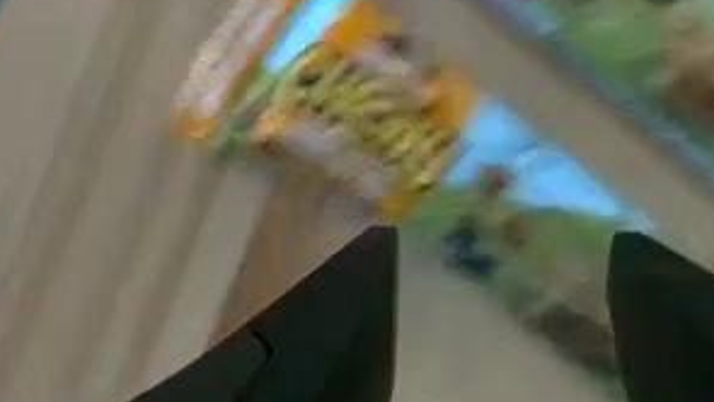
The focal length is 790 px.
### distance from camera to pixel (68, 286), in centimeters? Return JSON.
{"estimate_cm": 14.7}

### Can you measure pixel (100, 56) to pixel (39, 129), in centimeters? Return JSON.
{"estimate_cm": 1.7}

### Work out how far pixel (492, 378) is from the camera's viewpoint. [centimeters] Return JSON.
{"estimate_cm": 15.8}

